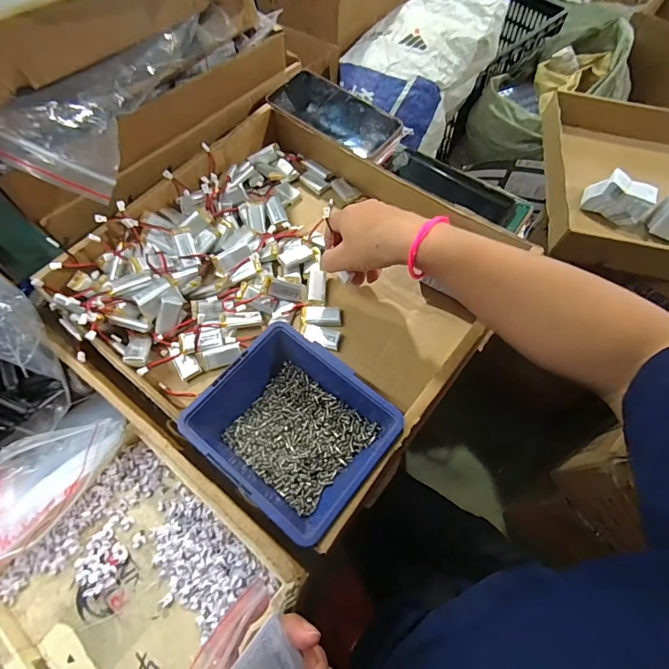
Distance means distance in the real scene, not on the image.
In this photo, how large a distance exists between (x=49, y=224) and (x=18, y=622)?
1.199 feet

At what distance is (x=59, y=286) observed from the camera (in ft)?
1.326

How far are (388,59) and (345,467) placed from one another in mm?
1099

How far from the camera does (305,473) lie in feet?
1.116

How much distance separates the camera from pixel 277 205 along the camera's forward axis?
47.3 cm

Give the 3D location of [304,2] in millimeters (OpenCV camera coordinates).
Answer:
(-83, -902, 1101)

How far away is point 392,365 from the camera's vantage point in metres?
0.396

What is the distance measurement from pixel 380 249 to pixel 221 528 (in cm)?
25.8

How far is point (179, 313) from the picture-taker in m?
0.414

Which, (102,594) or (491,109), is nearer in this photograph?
(102,594)

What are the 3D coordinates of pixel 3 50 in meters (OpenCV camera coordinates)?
(-0.252, -0.216, 0.308)

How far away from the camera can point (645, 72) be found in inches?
46.12

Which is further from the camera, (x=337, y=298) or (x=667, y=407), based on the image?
(x=337, y=298)

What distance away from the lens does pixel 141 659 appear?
293mm

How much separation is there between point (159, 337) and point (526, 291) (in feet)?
1.094

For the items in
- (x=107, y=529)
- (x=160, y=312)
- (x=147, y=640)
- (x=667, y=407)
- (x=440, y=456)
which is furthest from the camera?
(x=440, y=456)

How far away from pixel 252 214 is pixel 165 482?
0.973 ft

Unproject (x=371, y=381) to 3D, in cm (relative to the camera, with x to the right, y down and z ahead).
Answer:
(3.5, 4.6, 39.1)

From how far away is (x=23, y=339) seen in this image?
12.80 inches

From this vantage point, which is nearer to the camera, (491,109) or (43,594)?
(43,594)

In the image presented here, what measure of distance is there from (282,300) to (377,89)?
0.905m

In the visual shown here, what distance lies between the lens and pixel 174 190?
0.457 m

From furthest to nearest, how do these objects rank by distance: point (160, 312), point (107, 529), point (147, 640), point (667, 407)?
point (160, 312)
point (107, 529)
point (147, 640)
point (667, 407)
